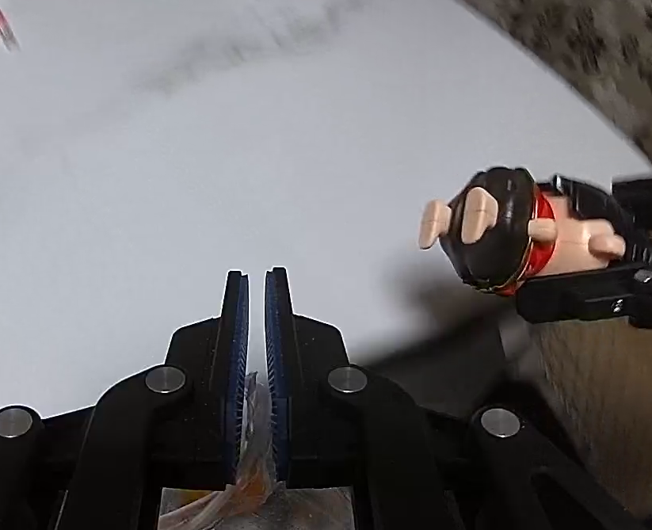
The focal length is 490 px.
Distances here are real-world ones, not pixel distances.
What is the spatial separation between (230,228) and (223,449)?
179 mm

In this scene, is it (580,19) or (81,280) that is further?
(580,19)

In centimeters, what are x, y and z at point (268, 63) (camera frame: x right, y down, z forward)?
(-4.2, -15.5, 35.0)

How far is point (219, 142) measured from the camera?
28.3cm

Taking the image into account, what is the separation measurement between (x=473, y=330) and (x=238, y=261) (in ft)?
0.41

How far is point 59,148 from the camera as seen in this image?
246mm

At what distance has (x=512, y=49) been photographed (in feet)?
1.62

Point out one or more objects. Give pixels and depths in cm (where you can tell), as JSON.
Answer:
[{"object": "crumpled clear plastic wrapper", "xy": [252, 456]}, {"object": "white marble table", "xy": [97, 163], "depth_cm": 24.7}, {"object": "patterned sofa", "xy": [573, 5], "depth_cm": 120.1}]

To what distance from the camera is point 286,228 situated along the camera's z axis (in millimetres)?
254

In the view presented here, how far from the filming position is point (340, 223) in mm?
266

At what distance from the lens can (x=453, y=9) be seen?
21.08 inches

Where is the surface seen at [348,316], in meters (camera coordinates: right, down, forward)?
(0.011, 0.025, 0.230)

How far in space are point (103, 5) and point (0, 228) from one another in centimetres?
27.1

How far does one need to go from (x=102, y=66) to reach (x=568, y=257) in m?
0.32

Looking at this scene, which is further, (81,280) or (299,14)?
(299,14)

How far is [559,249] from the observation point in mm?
159

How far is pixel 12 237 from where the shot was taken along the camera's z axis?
0.20m

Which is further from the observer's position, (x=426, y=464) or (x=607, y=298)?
(x=607, y=298)
